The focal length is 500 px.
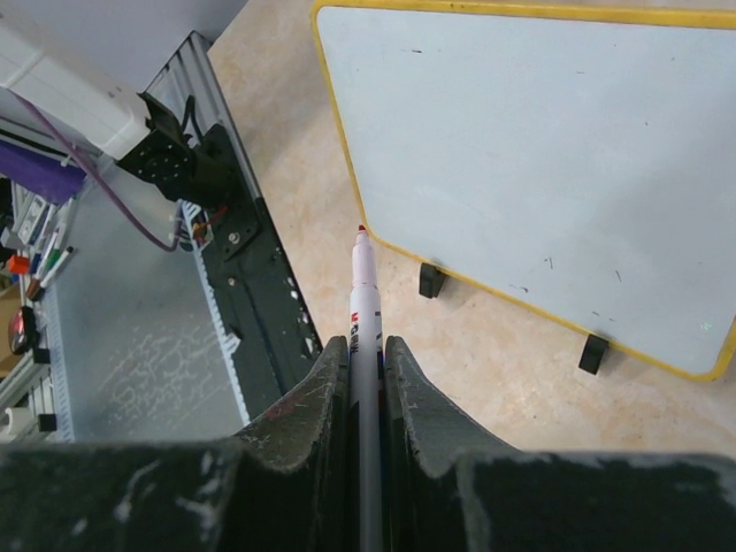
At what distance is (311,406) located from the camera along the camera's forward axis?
0.292 ft

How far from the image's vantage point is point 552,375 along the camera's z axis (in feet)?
1.224

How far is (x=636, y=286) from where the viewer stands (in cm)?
28.8

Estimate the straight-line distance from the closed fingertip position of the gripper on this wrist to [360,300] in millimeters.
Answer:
15

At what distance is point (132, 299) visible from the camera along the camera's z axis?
72.9 cm

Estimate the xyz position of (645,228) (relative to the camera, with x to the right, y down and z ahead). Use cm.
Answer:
(14.8, -2.6, 25.9)

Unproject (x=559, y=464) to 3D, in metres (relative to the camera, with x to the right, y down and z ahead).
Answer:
(0.013, 0.012, 0.032)

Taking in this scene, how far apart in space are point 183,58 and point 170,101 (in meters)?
0.073

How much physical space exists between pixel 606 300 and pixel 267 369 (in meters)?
0.361

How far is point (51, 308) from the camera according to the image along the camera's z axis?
2.878 ft

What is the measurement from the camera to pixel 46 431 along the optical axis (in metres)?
0.776

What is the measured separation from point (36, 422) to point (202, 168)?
50.8 cm

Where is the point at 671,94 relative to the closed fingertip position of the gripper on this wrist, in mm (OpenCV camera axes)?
(131, -101, 63)

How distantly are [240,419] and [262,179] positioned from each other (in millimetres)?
285

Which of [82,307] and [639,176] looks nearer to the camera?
[639,176]

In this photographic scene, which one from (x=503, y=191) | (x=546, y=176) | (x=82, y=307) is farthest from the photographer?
(x=82, y=307)

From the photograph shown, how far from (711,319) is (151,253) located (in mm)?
684

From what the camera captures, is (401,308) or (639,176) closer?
(639,176)

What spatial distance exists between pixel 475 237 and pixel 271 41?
462mm

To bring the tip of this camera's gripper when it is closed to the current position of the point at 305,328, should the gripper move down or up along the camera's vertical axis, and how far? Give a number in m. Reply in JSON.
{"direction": "down", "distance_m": 0.034}

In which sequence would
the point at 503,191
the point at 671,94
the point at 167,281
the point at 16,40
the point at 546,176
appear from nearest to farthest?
the point at 671,94 < the point at 546,176 < the point at 503,191 < the point at 16,40 < the point at 167,281

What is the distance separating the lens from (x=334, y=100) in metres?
0.380

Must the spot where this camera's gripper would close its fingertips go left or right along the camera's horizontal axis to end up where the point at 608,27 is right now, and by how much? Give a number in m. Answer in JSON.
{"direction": "right", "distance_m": 0.105}

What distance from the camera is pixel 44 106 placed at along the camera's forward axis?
457mm

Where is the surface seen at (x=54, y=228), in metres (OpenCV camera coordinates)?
(-0.568, -0.087, 0.914)

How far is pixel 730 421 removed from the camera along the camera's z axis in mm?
304

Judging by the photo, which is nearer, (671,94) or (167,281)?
(671,94)
